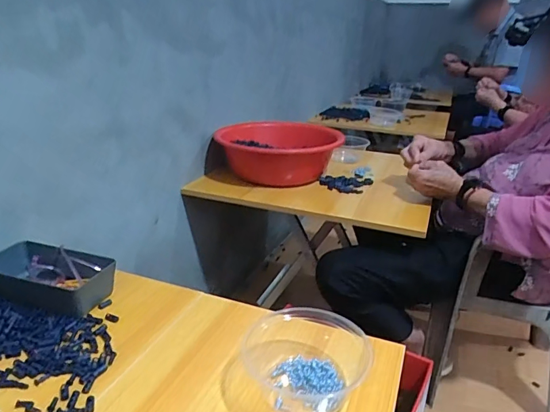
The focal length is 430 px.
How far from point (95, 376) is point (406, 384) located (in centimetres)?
70.6

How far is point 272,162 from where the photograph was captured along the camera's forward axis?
1056 mm

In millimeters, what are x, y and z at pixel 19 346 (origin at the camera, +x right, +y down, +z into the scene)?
(-311, 171, 520)

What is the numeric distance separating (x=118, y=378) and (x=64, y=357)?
77 millimetres

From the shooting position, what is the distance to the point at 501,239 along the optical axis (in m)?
0.84

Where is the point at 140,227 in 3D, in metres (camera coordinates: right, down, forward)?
(-0.285, 0.044, 0.900)

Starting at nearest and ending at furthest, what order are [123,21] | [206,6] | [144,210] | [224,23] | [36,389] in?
[36,389] → [123,21] → [144,210] → [206,6] → [224,23]

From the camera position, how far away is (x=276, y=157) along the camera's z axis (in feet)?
3.42

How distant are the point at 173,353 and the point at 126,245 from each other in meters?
0.38

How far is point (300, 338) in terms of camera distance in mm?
558

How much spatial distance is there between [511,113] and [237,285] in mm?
1239

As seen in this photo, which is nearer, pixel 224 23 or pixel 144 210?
pixel 144 210

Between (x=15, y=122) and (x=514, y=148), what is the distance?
1005 millimetres

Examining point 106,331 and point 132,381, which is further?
point 106,331

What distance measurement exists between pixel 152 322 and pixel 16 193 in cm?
29.0

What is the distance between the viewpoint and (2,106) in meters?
0.60

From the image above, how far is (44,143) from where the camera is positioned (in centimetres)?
67.0

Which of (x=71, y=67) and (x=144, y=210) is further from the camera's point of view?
(x=144, y=210)

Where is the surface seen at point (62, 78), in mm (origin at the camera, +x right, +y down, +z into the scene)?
(-343, -206, 689)

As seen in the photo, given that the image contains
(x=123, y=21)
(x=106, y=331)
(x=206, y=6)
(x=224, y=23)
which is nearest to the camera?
(x=106, y=331)

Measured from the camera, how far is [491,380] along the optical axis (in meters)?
1.16

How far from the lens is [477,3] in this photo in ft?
6.70

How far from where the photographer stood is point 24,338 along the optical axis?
0.53 meters
